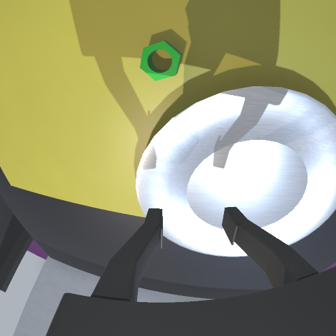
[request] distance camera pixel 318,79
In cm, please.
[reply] 10.5 centimetres
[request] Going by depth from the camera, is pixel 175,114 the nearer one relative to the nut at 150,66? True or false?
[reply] False
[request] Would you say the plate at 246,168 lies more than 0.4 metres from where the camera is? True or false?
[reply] False
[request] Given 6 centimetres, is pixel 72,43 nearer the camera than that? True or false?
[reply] False
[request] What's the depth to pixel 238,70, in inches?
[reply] 4.7 inches
